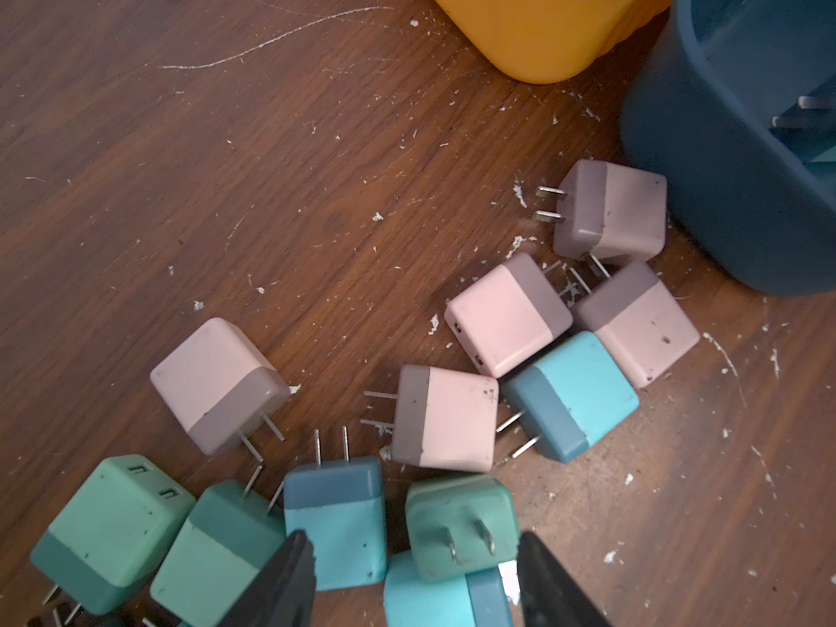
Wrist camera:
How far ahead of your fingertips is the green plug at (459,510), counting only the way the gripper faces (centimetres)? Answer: 3.1 centimetres
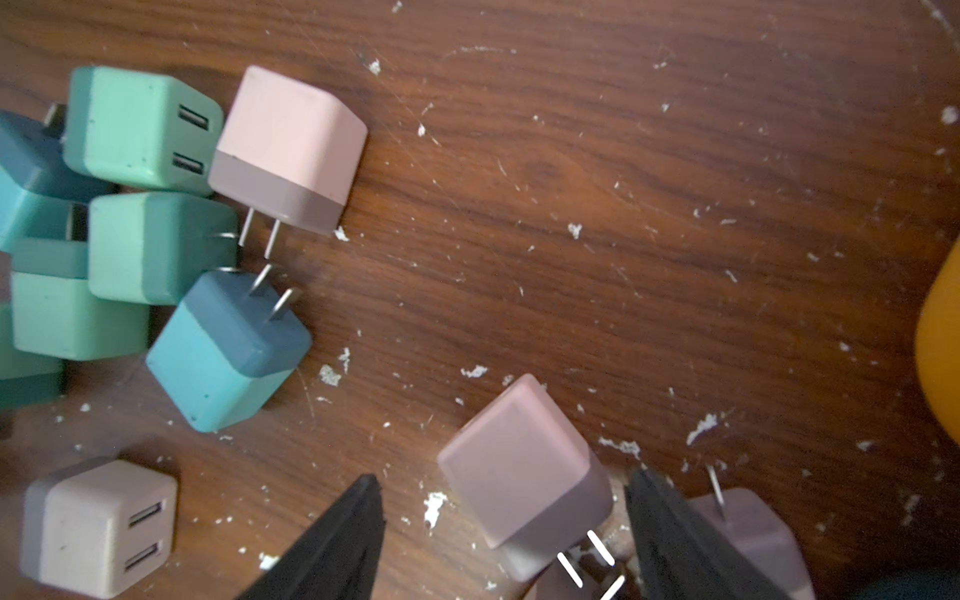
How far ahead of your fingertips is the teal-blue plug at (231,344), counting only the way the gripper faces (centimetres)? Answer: 4.6 centimetres
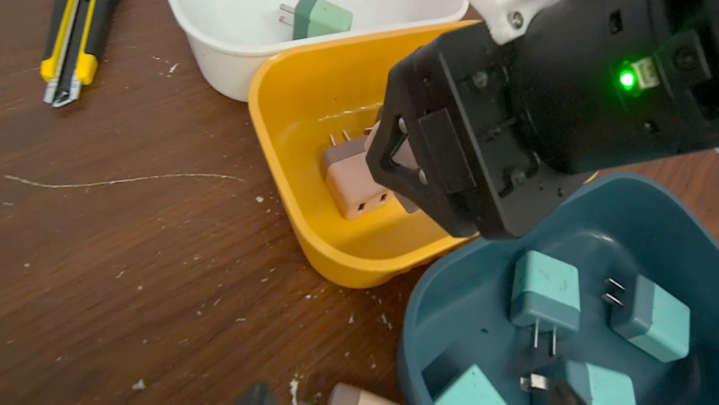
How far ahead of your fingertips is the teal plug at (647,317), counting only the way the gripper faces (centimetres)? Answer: 14.3 centimetres
